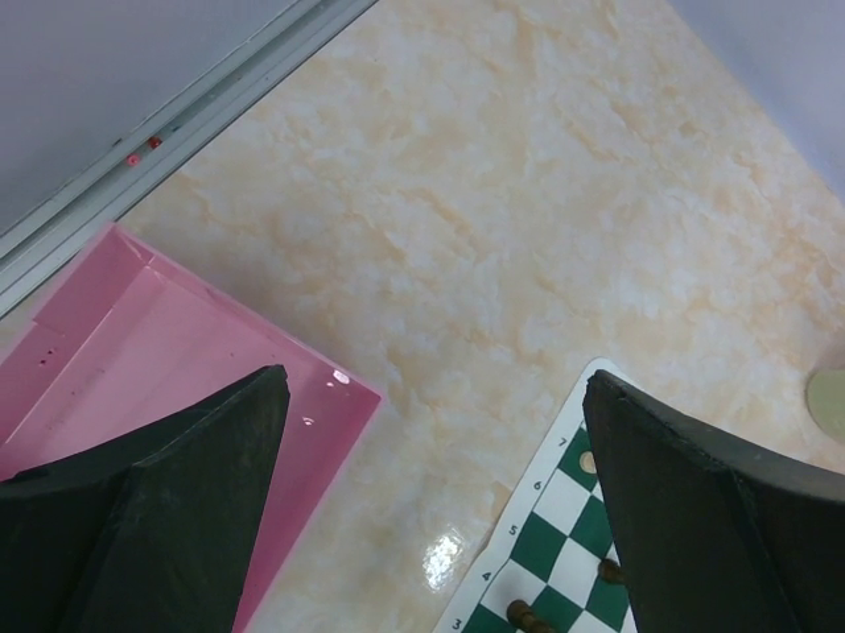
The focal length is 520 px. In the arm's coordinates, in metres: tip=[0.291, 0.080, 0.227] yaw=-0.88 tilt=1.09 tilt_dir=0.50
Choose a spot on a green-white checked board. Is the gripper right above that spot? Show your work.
Green-white checked board: pixel (549, 541)
Spot straight below the gripper: (331, 400)
Offset right in the picture ≈ 0.164 m
Offset up in the picture ≈ -0.102 m
Picture right, in the arm's axes = (cos(yaw), sin(yaw)) = (cos(-0.88), sin(-0.88)) = (0.637, -0.771)
Picture up, in the arm's axes = (-sin(yaw), cos(yaw)) = (0.771, 0.637)
Move = offset right · picture right + offset up · picture up = 0.164 · (0.637, -0.771) + (-0.102) · (0.771, 0.637) = (0.026, -0.191) m
Target = tip + move = (0.291, 0.080) + (0.026, -0.191) = (0.317, -0.111) m
Length of the move = √(0.026² + (-0.191)²) = 0.193 m
Lined up (within 0.02 m)? 0.193 ≥ 0.02, so no
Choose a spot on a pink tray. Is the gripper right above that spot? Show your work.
Pink tray: pixel (134, 339)
Spot straight below the gripper: (331, 400)
Offset right in the picture ≈ -0.120 m
Offset up in the picture ≈ 0.035 m
Picture right, in the arm's axes = (cos(yaw), sin(yaw)) = (cos(-0.88), sin(-0.88)) = (0.637, -0.771)
Picture up, in the arm's axes = (-sin(yaw), cos(yaw)) = (0.771, 0.637)
Move = offset right · picture right + offset up · picture up = -0.120 · (0.637, -0.771) + 0.035 · (0.771, 0.637) = (-0.049, 0.115) m
Target = tip + move = (0.291, 0.080) + (-0.049, 0.115) = (0.242, 0.195) m
Length of the move = √((-0.049)² + 0.115²) = 0.125 m
Lined up (within 0.02 m)? 0.125 ≥ 0.02, so no
